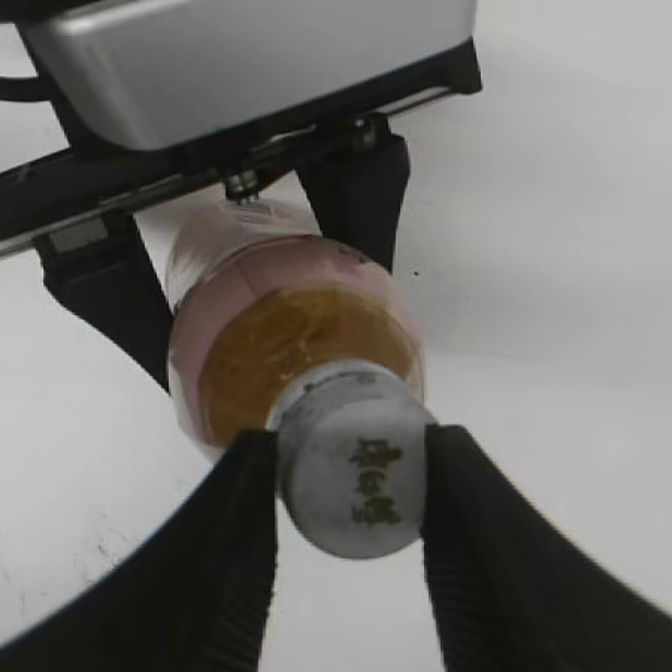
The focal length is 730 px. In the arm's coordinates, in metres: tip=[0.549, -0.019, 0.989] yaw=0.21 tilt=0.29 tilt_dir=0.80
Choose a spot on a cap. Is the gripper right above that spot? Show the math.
Cap: pixel (357, 478)
Going straight down, the gripper lands at: (357, 485)
Gap right in the picture ~ -0.003 m
Gap up in the picture ~ 0.006 m
Picture right, in the arm's axes = (cos(yaw), sin(yaw)) = (cos(0.21), sin(0.21)) = (0.978, 0.208)
Picture up, in the arm's axes = (-sin(yaw), cos(yaw)) = (-0.208, 0.978)
Move = gap right * picture right + gap up * picture up = -0.003 * (0.978, 0.208) + 0.006 * (-0.208, 0.978) = (-0.004, 0.005) m
New position = tip + move = (0.549, -0.019) + (-0.004, 0.005) = (0.545, -0.014) m
Distance to move = sqrt((-0.004)**2 + 0.005**2) = 0.006 m
Lined up (within 0.02 m)? 0.006 < 0.02, so yes
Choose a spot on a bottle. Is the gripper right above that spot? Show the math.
Bottle: pixel (302, 336)
Going straight down, the gripper lands at: (357, 485)
Gap right in the picture ~ -0.003 m
Gap up in the picture ~ 0.018 m
Picture right, in the arm's axes = (cos(yaw), sin(yaw)) = (cos(0.21), sin(0.21)) = (0.978, 0.208)
Picture up, in the arm's axes = (-sin(yaw), cos(yaw)) = (-0.208, 0.978)
Move = gap right * picture right + gap up * picture up = -0.003 * (0.978, 0.208) + 0.018 * (-0.208, 0.978) = (-0.007, 0.017) m
New position = tip + move = (0.549, -0.019) + (-0.007, 0.017) = (0.542, -0.002) m
Distance to move = sqrt((-0.007)**2 + 0.017**2) = 0.018 m
Lined up (within 0.02 m)? 0.018 < 0.02, so yes
